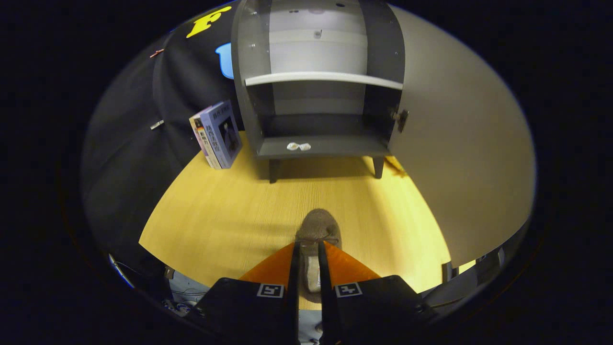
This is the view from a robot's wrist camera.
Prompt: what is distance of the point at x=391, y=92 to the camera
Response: approx. 29.9 cm

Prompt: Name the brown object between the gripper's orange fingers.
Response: a shoe

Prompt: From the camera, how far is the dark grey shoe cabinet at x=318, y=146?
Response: approx. 37.7 cm

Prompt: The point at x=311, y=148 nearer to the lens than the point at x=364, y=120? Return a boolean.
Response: true

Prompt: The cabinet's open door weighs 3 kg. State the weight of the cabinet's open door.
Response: The cabinet's open door weighs 3 kg.

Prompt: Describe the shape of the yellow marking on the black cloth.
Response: It is shaped like a letter F.

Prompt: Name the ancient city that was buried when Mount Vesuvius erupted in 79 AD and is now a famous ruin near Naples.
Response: The city was Pompeii.

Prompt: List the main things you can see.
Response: cabinet, shoe, books, black cloth, wooden surface, gripper

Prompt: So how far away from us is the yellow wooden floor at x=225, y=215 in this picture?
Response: approx. 36.9 cm

